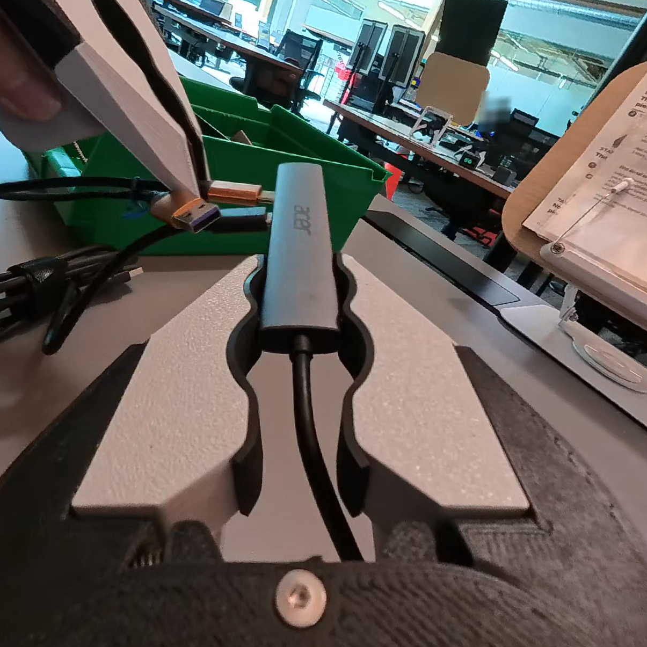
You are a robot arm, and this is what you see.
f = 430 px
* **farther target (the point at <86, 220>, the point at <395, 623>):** The point at <86, 220>
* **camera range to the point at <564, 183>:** 43.5 cm
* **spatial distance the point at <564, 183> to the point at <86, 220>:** 43.2 cm
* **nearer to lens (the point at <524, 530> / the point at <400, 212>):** The point at <524, 530>
